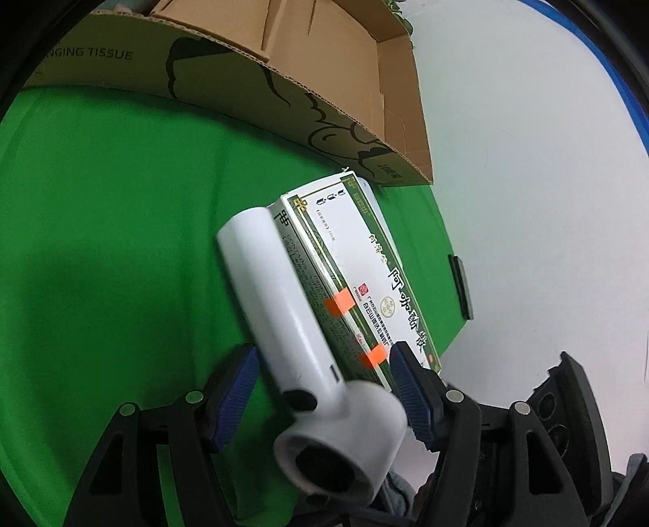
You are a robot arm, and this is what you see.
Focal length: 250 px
- the cardboard box at (284,65) camera range: 18.2 centimeters
- foreground pick, the white hair dryer at (284,324) vs the black strip at (463,284): the white hair dryer
- distance from the surface at (335,65) to the black strip at (463,284): 57.0 centimeters
- d_depth(the surface at (335,65), the surface at (359,378)): 8.3 centimeters
- camera depth of the surface at (231,267): 12.2 centimeters
- depth excess of the surface at (262,147) over the surface at (270,482): 6.2 centimeters
- the white hair dryer at (284,324) distance from the surface at (279,244): 4.0 centimeters
